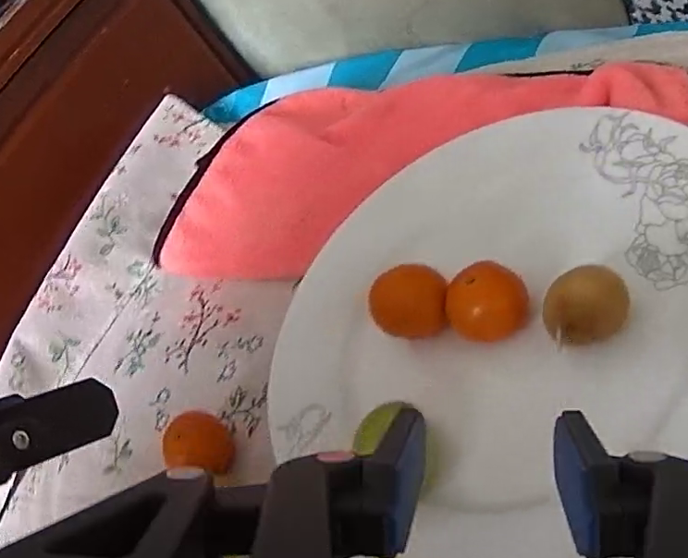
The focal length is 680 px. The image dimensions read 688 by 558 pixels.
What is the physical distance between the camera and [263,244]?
0.35 meters

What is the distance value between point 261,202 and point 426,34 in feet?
0.56

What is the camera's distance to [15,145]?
433 mm

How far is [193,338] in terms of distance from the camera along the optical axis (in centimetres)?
36.8

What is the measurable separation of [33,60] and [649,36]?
1.297 ft

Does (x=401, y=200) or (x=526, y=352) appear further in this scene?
(x=401, y=200)

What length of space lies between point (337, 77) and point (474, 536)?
352mm

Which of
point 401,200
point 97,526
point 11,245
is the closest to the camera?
point 97,526

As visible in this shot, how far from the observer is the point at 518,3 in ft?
1.22

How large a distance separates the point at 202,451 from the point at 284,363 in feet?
0.17

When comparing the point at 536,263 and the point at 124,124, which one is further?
the point at 124,124

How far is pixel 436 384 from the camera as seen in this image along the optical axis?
255 mm

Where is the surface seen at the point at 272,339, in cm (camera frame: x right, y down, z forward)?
(-3.5, 2.9, 33.3)

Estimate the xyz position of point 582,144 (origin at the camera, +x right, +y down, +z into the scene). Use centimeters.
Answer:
(9.9, -5.7, 27.3)

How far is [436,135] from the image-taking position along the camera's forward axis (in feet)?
1.06

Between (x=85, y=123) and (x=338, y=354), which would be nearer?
(x=338, y=354)

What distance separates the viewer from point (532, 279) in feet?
0.84

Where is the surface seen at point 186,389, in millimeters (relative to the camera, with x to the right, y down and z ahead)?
(-83, 56, 347)

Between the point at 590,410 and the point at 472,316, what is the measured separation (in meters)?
0.05

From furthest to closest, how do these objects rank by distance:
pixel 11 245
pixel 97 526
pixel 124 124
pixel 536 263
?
pixel 124 124, pixel 11 245, pixel 536 263, pixel 97 526

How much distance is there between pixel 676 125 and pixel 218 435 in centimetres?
23.1

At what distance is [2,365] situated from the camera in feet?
1.39

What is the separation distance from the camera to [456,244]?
28.9cm
